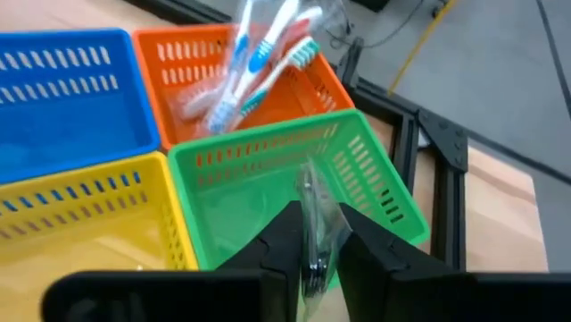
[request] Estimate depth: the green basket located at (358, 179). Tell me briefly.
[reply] 9.5 inches.
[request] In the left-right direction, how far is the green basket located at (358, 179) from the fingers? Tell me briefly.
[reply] 1.9 inches to the right.
